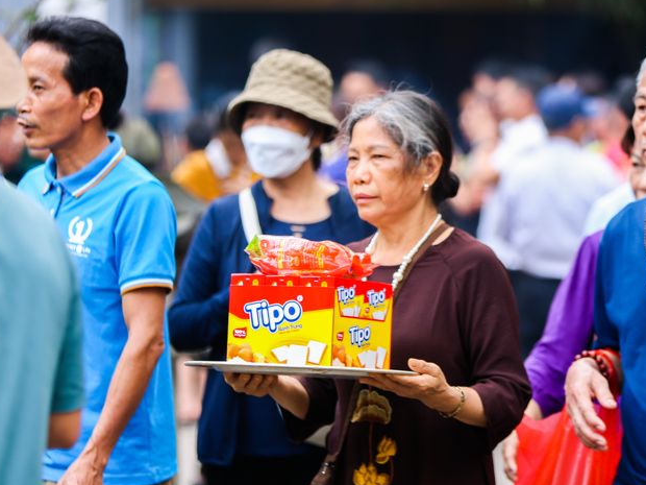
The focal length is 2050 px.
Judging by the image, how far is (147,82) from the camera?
95.2 feet

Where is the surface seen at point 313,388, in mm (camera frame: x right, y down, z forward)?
(-28, 413, 5802)

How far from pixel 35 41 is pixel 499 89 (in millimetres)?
12705

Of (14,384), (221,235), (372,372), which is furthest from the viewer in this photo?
(221,235)

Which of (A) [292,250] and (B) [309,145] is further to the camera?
(B) [309,145]

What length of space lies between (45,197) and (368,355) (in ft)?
4.68

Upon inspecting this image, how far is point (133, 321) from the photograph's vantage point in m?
5.37

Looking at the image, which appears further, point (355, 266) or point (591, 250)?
point (591, 250)

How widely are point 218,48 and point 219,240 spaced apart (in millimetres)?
23747

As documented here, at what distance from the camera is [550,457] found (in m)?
6.08

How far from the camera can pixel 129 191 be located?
5624 mm

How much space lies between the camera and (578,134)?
13.5 m

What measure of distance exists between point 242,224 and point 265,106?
1.83 feet

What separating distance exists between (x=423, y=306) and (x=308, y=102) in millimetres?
2058

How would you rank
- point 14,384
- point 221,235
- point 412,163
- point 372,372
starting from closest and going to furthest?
point 14,384, point 372,372, point 412,163, point 221,235

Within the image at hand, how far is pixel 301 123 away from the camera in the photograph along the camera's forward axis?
7.38 meters

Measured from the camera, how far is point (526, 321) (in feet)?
41.9

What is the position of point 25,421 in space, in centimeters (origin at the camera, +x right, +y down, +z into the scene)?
(-51, 31, 352)

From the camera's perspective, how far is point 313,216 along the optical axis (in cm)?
728

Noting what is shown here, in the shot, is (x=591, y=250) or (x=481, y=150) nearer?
(x=591, y=250)

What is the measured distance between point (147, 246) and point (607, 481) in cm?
156

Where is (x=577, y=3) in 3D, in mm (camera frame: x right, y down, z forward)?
(3666, -3433, 29437)

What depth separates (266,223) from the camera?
23.5 feet
